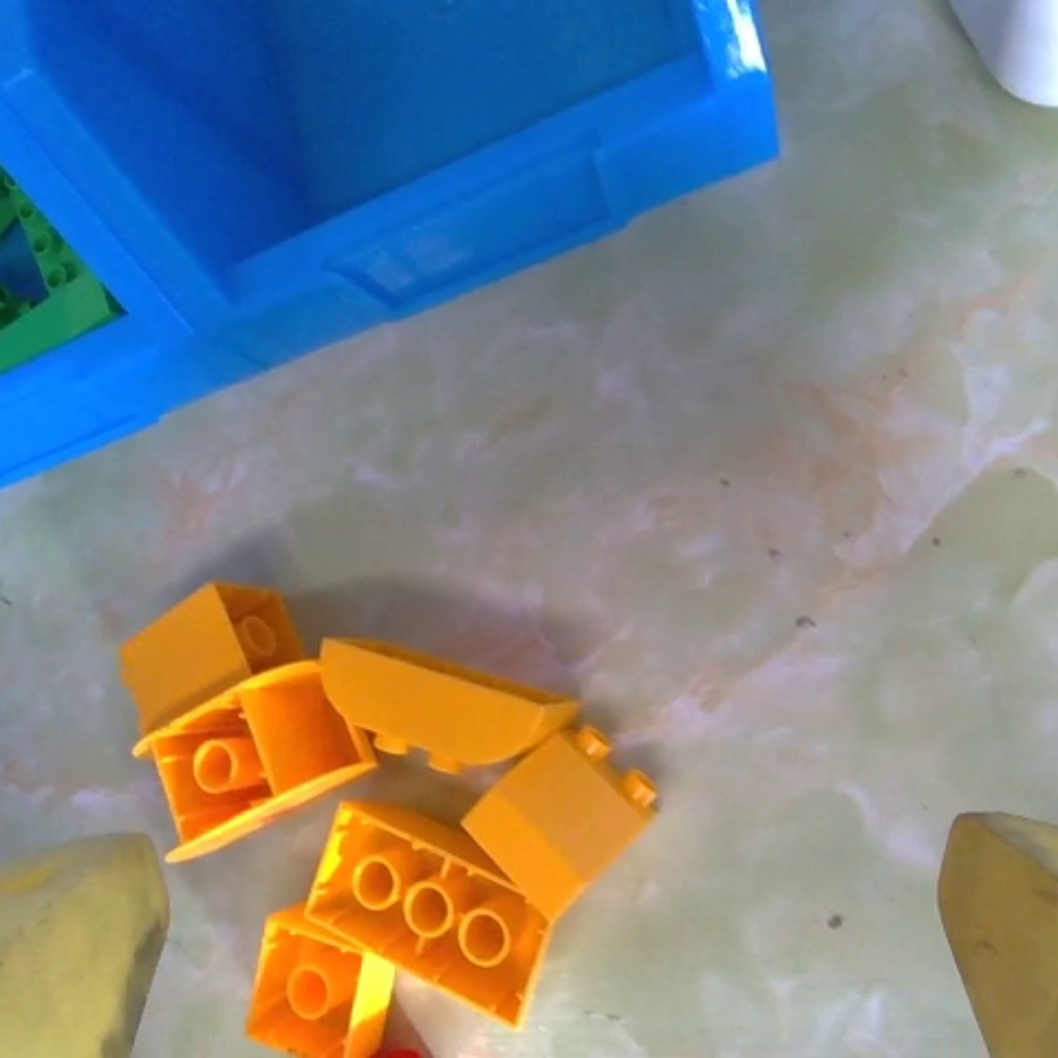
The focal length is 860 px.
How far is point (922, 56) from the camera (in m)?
0.23
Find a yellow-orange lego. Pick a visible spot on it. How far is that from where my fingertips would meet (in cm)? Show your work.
Where the fingertips would meet: pixel (551, 866), depth ≈ 9.3 cm
Yellow-orange lego: pixel (560, 816), depth ≈ 20.3 cm
Forward = object depth − fingertip depth = 20.3 − 9.3 = 11.0 cm
Right of the fingertips ≈ 0.4 cm
Down from the fingertips ≈ 3.1 cm
Total distance = √(forward² + right² + down²) = √(11.0² + 0.4² + 3.1²) = 11.4 cm
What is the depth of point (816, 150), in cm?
23.4
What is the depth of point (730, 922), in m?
0.21
